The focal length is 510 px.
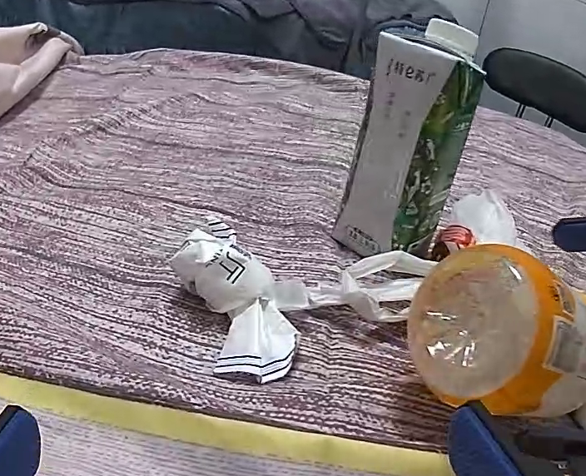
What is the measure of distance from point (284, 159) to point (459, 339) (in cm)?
23.9

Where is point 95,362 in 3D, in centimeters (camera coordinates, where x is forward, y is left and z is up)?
(18.4, 7.6, -4.8)

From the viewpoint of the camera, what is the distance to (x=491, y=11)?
1.21 m

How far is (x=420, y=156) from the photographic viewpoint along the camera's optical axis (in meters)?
0.24

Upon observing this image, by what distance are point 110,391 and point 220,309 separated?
0.220 ft

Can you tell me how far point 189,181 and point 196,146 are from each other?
60mm

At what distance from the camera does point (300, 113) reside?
0.44 meters

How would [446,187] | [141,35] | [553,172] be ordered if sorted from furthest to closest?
1. [141,35]
2. [553,172]
3. [446,187]

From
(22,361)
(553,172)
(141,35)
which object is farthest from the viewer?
(141,35)

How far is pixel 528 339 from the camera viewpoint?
0.463 ft

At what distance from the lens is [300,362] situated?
21.2cm

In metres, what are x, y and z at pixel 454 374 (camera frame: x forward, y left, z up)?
(0.157, -0.053, -0.044)

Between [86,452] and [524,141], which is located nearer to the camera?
[86,452]

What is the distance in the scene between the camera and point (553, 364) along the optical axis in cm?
14.8

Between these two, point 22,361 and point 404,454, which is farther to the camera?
point 22,361

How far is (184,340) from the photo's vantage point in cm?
21.9

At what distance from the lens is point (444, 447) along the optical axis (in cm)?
16.5

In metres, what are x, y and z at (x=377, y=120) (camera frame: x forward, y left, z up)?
(0.249, -0.043, 0.059)

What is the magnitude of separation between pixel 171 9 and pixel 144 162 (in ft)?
2.27

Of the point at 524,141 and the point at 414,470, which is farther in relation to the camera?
the point at 524,141

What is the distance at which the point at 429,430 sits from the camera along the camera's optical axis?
185mm

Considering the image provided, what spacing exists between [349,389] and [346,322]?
45 millimetres

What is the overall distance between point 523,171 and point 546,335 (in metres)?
0.30
